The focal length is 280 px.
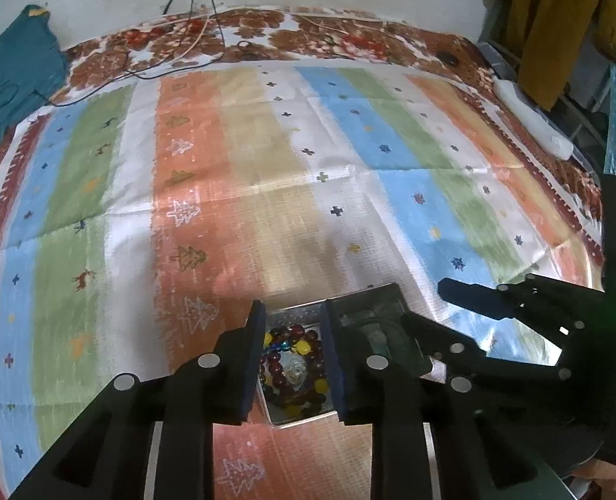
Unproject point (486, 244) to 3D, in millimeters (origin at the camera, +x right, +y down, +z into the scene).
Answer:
(283, -6, 381)

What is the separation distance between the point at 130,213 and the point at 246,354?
31.3 centimetres

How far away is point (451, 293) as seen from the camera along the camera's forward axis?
0.17 m

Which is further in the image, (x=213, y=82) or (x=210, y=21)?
(x=210, y=21)

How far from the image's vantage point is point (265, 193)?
0.36 metres

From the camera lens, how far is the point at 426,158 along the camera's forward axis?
0.46m

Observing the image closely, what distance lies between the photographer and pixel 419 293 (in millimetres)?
309

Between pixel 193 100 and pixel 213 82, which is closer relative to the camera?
pixel 193 100

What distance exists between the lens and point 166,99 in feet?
1.42

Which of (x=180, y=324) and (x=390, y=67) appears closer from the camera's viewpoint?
(x=180, y=324)

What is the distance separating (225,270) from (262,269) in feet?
0.13

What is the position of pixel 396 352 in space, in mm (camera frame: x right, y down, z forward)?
(83, 95, 240)

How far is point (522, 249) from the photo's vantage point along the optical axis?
39.2 centimetres

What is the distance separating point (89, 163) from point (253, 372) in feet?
1.49

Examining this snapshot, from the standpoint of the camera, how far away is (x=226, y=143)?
0.40m

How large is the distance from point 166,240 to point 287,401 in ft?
0.72

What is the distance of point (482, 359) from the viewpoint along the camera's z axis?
10.9 cm

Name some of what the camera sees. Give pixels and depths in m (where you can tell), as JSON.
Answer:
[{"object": "striped bedspread", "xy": [205, 195], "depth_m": 0.339}, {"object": "bead necklace", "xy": [291, 351]}]
